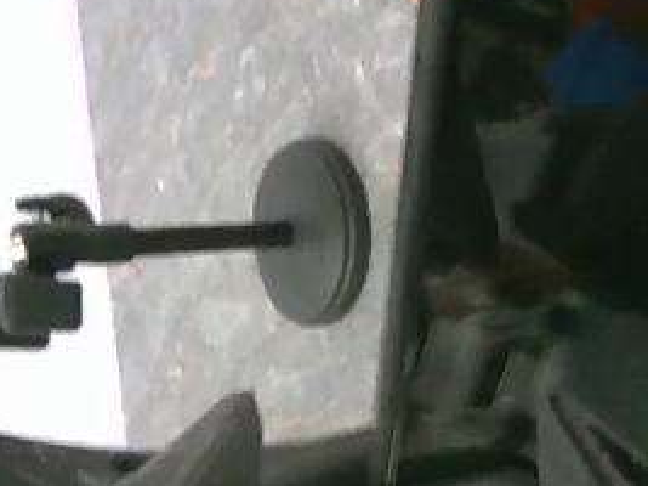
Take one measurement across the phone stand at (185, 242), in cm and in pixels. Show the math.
Actual size ≈ 18.3 cm
Edge pixels: (13, 257), (369, 227)
Size in pixels = √((369 − 13)² + (257 − 227)²) = 357 px
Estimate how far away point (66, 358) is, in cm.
90.6
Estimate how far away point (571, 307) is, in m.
0.174
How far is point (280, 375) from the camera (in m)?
0.623
